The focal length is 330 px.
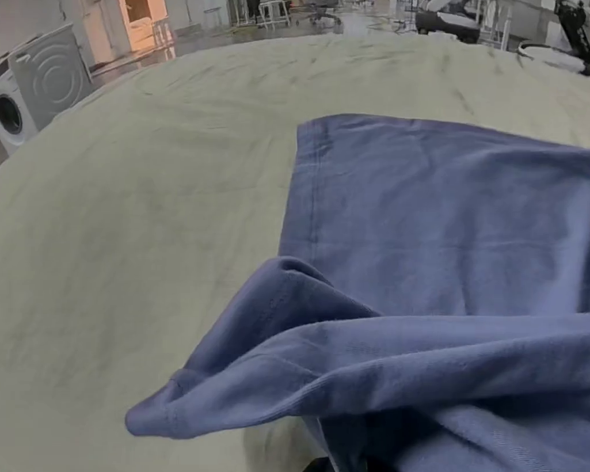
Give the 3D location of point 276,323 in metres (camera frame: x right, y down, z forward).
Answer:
(-0.007, 0.030, 0.111)

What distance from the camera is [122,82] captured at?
29.92 inches

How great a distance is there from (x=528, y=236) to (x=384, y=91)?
275 mm

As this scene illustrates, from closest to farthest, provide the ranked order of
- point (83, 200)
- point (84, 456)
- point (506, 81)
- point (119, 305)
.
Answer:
point (84, 456)
point (119, 305)
point (83, 200)
point (506, 81)

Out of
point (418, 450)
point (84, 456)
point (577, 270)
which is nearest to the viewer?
point (418, 450)

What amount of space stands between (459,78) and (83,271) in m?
0.511

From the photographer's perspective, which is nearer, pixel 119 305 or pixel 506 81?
pixel 119 305

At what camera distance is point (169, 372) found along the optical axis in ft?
0.447

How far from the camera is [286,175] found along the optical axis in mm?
240

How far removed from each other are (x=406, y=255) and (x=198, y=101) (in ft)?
1.233

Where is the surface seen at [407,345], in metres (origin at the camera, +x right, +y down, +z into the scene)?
(0.036, 0.035, 0.097)

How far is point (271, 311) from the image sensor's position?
11.1 cm

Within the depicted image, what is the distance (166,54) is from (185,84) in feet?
16.938

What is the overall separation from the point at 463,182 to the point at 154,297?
0.202 m

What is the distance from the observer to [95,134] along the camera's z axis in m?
0.429

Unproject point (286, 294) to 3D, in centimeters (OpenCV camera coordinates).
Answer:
(-0.3, 2.0, 11.3)

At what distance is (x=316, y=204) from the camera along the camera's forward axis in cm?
20.5

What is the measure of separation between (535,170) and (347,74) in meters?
0.305

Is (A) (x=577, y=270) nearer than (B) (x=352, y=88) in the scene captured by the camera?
Yes

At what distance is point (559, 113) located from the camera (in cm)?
34.2

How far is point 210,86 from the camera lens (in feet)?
1.556

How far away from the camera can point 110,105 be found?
566mm
